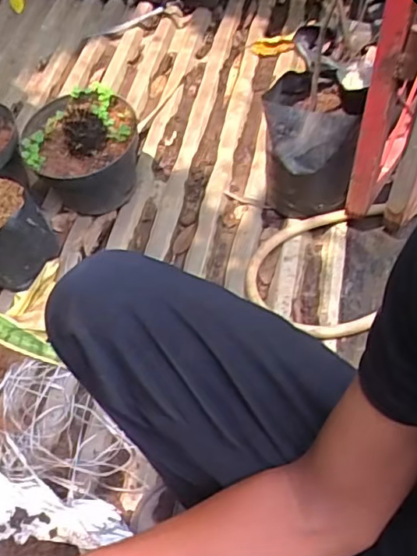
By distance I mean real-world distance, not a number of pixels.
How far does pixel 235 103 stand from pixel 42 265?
1.831 ft

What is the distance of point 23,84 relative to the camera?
1342 mm

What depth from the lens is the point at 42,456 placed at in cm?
80.7

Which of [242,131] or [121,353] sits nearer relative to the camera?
[121,353]

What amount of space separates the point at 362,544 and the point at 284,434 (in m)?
0.105

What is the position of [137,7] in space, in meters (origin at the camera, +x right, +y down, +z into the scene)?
(-0.179, -0.680, 1.423)

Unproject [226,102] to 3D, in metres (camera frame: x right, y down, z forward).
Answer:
(0.039, -0.387, 1.248)

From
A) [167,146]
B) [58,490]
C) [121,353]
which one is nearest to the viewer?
[121,353]

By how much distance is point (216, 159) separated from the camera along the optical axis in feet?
3.827

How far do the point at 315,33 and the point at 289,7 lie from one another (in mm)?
448

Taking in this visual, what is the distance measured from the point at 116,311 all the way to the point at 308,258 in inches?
24.96

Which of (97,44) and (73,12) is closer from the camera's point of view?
(97,44)

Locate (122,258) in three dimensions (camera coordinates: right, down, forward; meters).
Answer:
(-0.075, -0.017, 0.485)

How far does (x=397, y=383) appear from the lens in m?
0.351

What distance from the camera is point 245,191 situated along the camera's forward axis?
1103mm

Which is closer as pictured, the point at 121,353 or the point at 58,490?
the point at 121,353

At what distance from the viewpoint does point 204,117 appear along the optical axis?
121.5 cm

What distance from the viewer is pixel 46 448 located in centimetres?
81.7

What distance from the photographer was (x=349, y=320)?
90.1 cm

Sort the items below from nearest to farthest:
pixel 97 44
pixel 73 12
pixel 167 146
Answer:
1. pixel 167 146
2. pixel 97 44
3. pixel 73 12

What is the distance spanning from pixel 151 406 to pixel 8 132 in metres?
0.794

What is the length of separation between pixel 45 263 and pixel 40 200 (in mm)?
225

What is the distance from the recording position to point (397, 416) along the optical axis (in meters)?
0.358
